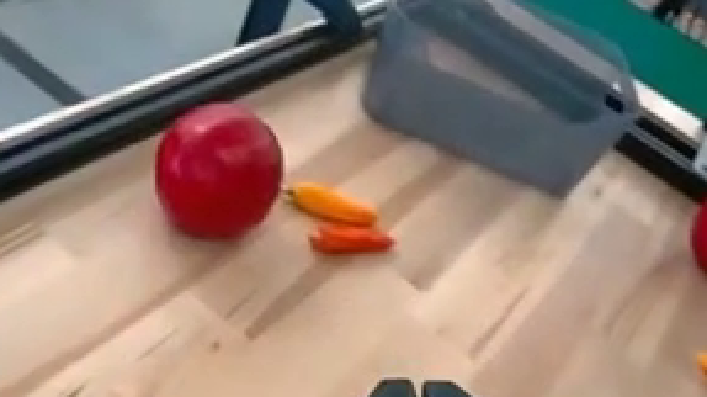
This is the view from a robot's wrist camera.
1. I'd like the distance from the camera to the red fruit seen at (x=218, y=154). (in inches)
15.9 in.
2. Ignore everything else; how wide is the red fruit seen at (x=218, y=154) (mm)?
65 mm.
